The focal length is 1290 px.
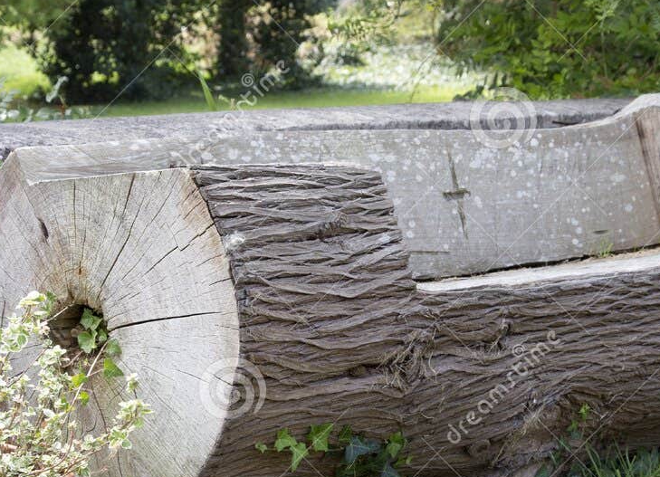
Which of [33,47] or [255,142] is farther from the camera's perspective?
[33,47]

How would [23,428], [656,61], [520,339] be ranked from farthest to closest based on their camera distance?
1. [656,61]
2. [520,339]
3. [23,428]

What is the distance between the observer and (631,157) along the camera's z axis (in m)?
4.55

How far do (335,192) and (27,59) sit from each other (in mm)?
13976

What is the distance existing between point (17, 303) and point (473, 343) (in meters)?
1.13

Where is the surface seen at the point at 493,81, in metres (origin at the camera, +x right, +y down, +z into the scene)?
(0.84, -0.80, 6.58)

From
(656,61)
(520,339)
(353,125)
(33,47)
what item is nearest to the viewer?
(520,339)

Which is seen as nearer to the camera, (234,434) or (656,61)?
(234,434)

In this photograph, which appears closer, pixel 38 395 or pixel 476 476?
pixel 38 395

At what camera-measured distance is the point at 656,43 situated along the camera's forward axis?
5.90m

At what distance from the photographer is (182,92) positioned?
12609 mm

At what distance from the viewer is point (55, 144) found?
3.49 m

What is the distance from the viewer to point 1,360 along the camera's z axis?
9.02 ft

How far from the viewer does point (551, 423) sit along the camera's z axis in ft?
11.5

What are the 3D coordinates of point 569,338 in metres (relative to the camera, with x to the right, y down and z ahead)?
(0.65, 0.27, 3.46)

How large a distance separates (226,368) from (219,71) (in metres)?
10.2

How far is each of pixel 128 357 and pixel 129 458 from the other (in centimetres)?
23

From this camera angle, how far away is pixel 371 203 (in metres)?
3.05

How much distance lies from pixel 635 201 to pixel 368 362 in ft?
6.13

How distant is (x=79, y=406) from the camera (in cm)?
307

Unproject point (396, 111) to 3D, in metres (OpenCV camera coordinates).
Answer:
(0.24, -0.46, 4.70)

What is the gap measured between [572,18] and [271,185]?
11.5 feet

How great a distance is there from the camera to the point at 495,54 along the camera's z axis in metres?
6.45
